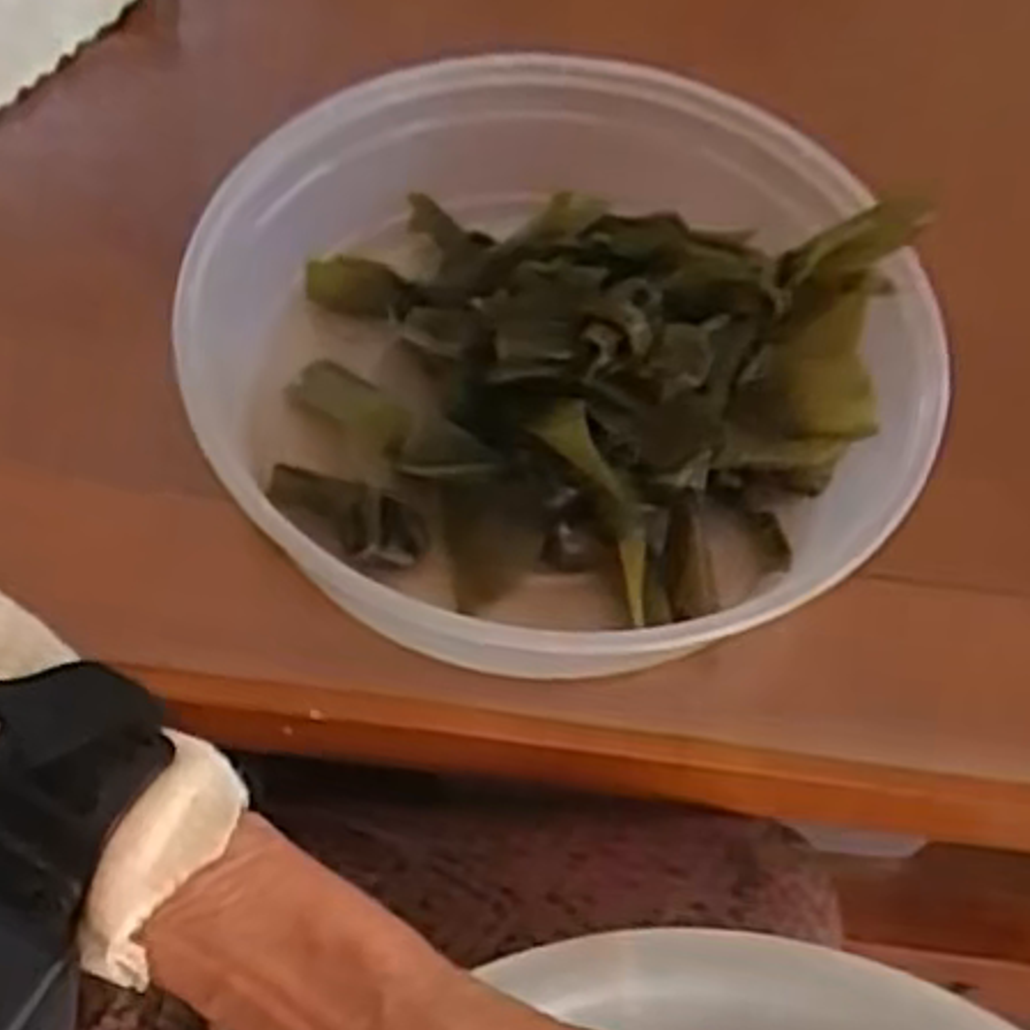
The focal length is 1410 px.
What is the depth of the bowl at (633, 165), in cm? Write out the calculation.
Edge pixels: (171, 368), (950, 368)
Actual size ≈ 26.5 cm
Size in pixels = 950 - 171 = 779 px
Depth = focal length · actual size / size in pixels = 1410 · 26.5 / 779 = 48.0 cm
